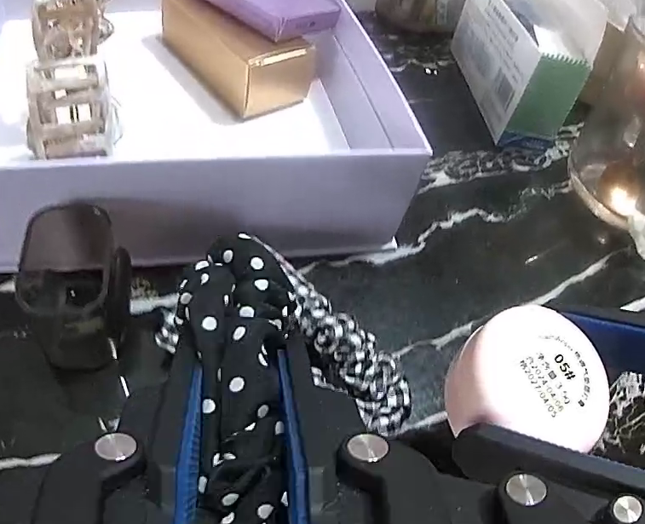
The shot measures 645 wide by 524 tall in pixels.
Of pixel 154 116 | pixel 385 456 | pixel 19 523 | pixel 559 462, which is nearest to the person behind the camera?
pixel 19 523

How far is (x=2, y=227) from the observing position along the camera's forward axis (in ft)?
0.568

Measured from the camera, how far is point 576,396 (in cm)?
13.2

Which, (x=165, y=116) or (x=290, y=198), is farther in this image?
(x=165, y=116)

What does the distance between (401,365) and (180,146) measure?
152 millimetres

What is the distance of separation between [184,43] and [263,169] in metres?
0.149

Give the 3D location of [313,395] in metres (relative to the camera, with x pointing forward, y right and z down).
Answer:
(0.100, -0.001, 0.026)

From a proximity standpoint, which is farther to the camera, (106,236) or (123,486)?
(106,236)

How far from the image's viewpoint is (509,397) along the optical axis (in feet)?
0.415

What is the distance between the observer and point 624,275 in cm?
27.3

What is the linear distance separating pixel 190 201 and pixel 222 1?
5.70 inches

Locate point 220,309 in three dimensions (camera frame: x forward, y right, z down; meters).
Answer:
(0.113, -0.022, 0.011)

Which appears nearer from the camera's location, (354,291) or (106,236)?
(106,236)

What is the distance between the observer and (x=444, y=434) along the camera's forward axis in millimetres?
197

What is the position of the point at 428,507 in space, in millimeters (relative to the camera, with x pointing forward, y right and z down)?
(72, 17, 37)

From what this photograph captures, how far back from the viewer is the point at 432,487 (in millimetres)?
76

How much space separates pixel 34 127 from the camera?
0.613 ft

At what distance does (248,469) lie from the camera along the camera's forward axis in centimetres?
9.8

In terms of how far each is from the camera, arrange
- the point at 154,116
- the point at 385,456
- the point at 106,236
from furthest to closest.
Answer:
the point at 154,116 > the point at 106,236 > the point at 385,456

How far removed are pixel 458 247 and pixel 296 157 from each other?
0.363 ft

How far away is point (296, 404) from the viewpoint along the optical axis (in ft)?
0.316

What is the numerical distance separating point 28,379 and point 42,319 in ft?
0.144

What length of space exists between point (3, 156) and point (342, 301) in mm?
182
